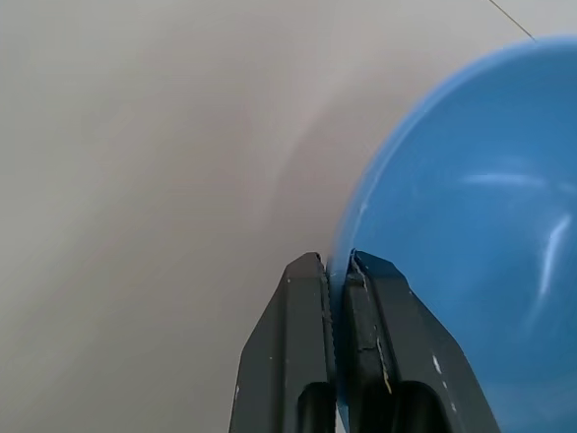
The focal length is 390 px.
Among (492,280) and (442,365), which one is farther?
(492,280)

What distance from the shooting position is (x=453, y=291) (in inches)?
4.88

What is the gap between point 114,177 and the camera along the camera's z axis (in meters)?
0.134

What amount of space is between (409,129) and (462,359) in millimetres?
46

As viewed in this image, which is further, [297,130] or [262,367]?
[297,130]

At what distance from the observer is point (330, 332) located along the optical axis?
0.066 m

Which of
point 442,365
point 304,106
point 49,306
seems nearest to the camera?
point 442,365

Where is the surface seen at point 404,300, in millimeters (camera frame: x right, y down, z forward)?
(21, 15, 69)

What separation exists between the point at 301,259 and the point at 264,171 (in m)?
0.075

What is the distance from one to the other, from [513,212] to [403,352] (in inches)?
3.42

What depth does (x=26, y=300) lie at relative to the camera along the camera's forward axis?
117 millimetres

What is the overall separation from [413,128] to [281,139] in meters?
0.080

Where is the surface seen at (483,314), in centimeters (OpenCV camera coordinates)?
(6.5, 3.3, 12.8)

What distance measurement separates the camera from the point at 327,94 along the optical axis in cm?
16.3

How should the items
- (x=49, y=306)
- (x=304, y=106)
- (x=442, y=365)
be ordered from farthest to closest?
(x=304, y=106) → (x=49, y=306) → (x=442, y=365)

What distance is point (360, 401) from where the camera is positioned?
0.200 ft

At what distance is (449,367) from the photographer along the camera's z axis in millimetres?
60

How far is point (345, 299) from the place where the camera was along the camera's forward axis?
0.248 feet

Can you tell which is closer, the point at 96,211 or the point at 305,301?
the point at 305,301

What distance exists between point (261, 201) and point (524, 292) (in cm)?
9.7

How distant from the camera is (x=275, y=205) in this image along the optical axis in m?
0.148

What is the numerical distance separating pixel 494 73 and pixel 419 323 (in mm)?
54

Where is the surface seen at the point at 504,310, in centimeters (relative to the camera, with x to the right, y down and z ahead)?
(7.3, 3.2, 12.9)
